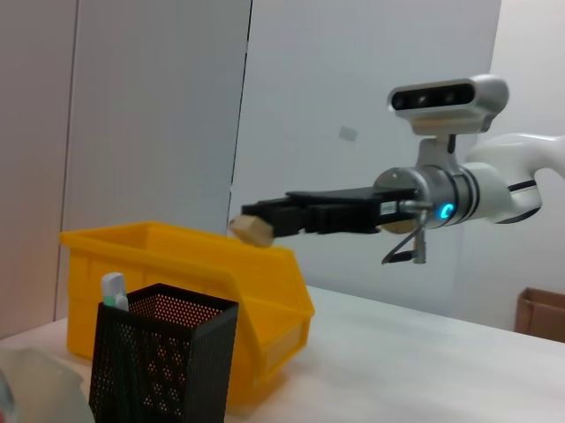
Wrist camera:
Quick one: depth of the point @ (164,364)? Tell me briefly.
The depth is 34.0 centimeters.

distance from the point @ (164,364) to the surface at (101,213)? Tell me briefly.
roughly 35.7 centimeters

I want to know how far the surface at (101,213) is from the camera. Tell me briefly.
65.3 centimeters, roughly.

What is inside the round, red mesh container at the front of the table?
The mesh container is black and square-sided; a white and green item sticks up at its edge.

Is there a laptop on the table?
No, there is no laptop in view.

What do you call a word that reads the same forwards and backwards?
A palindrome

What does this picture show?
A robot arm with a camera mounted on it reaches over a white table that holds a yellow plastic bin and a black mesh container.

